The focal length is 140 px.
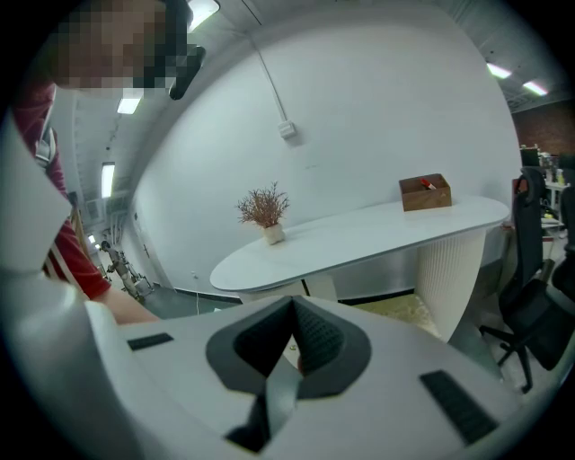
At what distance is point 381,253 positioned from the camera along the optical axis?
27.9 cm

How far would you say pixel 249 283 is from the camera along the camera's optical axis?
1.106 ft

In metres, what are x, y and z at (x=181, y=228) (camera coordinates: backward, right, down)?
(-1.377, -1.326, -0.002)

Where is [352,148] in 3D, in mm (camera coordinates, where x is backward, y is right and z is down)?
(-666, 346, -455)

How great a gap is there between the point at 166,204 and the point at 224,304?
1488mm

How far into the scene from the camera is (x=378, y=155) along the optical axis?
2.072ft

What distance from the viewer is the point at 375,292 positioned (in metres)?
0.881

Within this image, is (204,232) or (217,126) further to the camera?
(204,232)

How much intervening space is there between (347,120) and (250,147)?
64.9cm

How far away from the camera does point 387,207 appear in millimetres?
608

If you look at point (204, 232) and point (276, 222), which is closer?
point (276, 222)

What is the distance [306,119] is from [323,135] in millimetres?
146

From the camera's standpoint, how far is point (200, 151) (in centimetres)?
98.4

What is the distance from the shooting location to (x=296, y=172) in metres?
0.804

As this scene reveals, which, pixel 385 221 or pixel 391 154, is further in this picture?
pixel 391 154

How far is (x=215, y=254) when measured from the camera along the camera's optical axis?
50.31 inches

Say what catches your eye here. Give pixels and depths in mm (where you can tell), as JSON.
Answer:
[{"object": "wooden box", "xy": [424, 192]}, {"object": "dried plant", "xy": [263, 207], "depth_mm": 567}]

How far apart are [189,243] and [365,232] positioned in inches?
69.91
